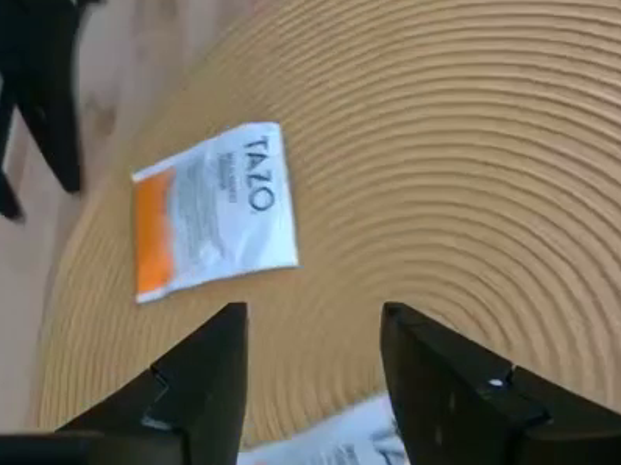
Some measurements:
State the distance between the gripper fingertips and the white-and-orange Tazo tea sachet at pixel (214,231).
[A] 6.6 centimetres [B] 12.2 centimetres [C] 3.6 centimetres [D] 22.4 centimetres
[B] 12.2 centimetres
